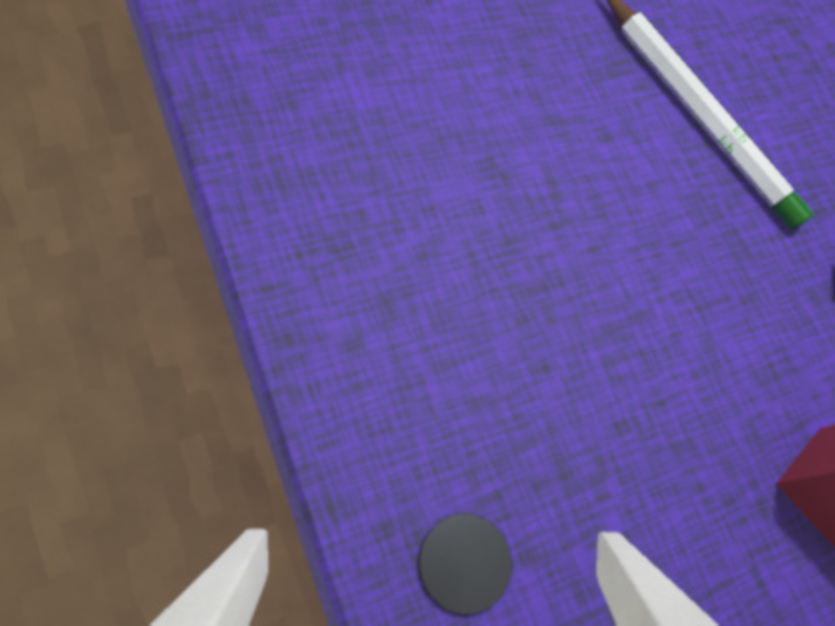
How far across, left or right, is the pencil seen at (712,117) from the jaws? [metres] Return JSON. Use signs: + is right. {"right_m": 0.102}
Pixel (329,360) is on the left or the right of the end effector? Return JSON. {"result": "left"}
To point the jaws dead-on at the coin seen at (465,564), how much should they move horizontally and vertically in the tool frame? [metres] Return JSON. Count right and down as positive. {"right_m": 0.010, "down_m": 0.029}
